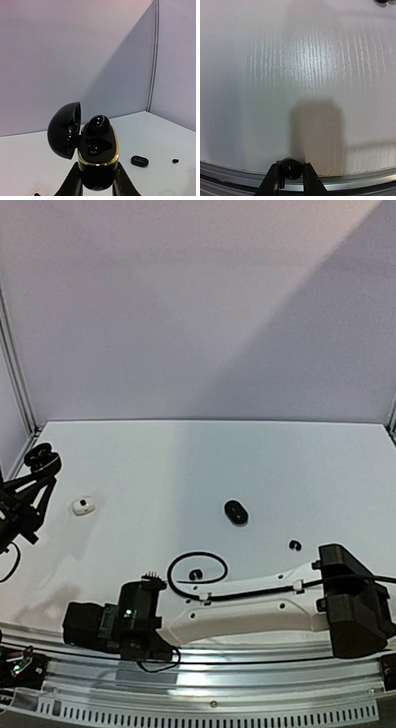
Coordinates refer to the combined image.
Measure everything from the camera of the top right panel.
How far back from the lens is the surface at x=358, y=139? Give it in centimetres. 9.1
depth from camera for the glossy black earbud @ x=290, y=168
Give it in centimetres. 8.5
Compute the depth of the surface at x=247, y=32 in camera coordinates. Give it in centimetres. 9.9
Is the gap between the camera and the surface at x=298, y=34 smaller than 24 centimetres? yes
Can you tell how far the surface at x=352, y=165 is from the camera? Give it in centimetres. 9.2
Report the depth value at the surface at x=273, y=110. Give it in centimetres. 9.8
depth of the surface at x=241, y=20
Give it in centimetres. 10.0
